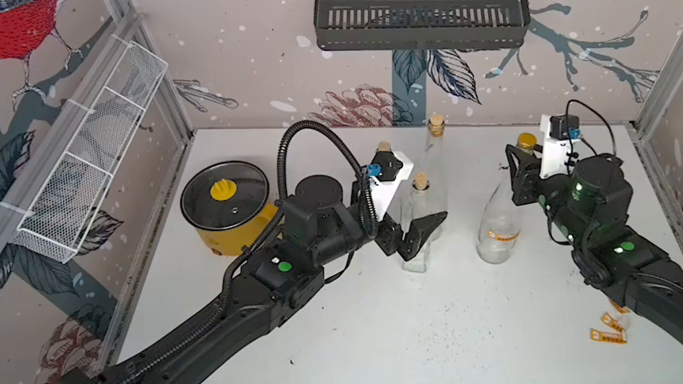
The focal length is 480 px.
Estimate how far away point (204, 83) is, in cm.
117.3
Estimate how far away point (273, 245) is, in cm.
60.9
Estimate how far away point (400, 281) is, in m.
0.97
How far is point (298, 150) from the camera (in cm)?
54.2
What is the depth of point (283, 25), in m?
1.03
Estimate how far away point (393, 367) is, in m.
0.87
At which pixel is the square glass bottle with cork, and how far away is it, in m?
(384, 155), 0.608 m
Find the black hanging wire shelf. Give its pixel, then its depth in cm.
(347, 18), 94.9 cm
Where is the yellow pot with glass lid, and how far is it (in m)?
(227, 206), 0.924 m
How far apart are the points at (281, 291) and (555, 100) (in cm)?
92.2
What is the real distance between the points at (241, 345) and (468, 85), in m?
0.86
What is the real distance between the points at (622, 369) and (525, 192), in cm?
41.4
